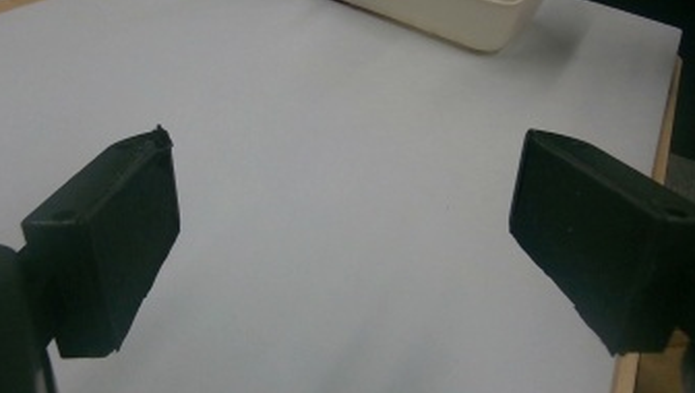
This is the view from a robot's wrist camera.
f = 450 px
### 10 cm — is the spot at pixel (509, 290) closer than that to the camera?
no

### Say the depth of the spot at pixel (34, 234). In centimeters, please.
6.4 cm

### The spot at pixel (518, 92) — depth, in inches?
14.7 in

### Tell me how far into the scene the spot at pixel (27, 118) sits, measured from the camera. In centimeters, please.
27.6 cm

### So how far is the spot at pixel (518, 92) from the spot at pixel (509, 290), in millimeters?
201 mm

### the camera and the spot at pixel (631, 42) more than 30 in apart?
no

